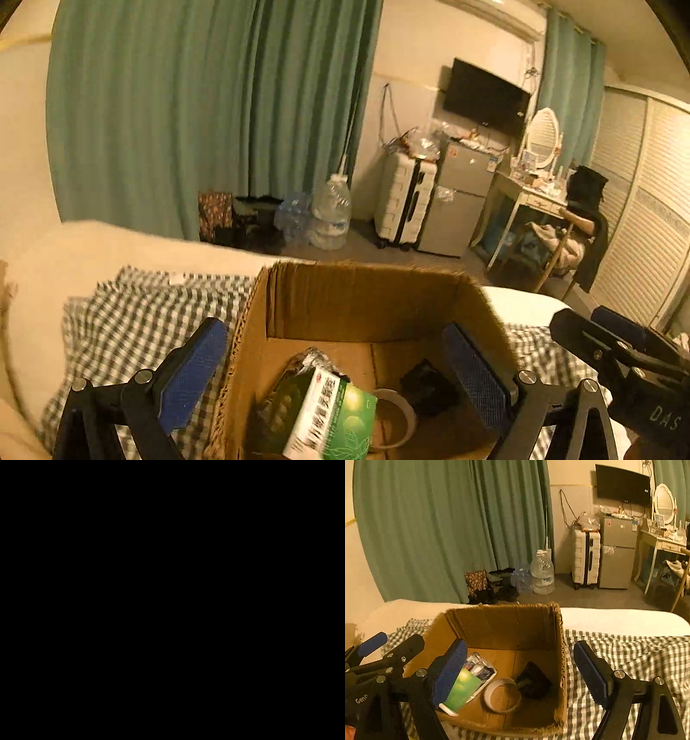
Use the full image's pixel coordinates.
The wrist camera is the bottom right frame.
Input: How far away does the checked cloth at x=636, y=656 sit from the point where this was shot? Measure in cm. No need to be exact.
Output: 29 cm
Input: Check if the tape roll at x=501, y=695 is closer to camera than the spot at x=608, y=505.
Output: yes
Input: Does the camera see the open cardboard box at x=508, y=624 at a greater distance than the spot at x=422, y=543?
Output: no
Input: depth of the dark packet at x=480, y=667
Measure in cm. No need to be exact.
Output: 33 cm
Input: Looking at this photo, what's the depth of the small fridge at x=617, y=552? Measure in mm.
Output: 1311 mm
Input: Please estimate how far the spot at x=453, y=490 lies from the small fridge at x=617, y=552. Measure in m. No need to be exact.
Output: 1.81 m
